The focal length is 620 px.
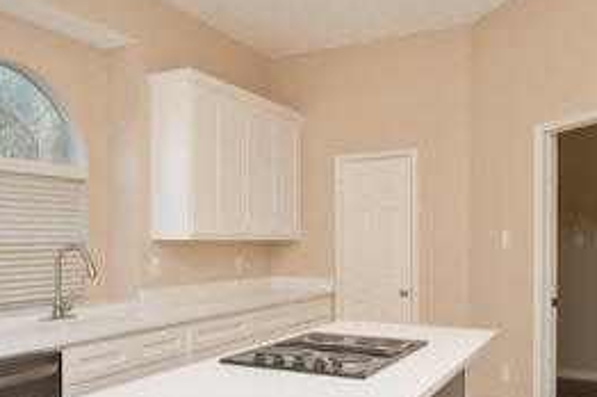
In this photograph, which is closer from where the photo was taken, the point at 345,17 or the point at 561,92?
the point at 561,92

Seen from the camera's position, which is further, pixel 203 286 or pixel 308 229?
pixel 308 229

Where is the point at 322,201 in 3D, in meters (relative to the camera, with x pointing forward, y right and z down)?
(5.32, 0.19, 0.05)

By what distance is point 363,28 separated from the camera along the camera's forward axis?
16.2 feet

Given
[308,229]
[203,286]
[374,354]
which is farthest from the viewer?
[308,229]

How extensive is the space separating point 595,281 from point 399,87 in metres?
2.69

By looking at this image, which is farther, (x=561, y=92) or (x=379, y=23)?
(x=379, y=23)

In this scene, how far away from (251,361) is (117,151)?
2383mm

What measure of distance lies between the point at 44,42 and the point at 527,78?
3046 millimetres

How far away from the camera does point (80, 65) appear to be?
12.9 ft

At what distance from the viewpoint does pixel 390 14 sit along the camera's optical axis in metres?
4.65

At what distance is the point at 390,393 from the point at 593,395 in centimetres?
434

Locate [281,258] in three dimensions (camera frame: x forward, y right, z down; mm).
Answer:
(5465, -164, 551)

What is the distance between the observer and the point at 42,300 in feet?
11.7

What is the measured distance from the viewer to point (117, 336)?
2.95 meters

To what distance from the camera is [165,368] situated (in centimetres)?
328

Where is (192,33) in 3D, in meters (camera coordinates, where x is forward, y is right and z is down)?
(4.58, -0.79, -1.19)

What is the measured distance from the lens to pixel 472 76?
4.79 m

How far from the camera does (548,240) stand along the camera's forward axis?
159 inches

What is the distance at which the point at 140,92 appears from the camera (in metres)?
3.99

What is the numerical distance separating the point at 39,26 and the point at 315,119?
2472 mm

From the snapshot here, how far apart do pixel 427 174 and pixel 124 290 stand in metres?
2.48

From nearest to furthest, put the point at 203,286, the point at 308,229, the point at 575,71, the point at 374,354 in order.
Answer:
the point at 374,354 → the point at 575,71 → the point at 203,286 → the point at 308,229
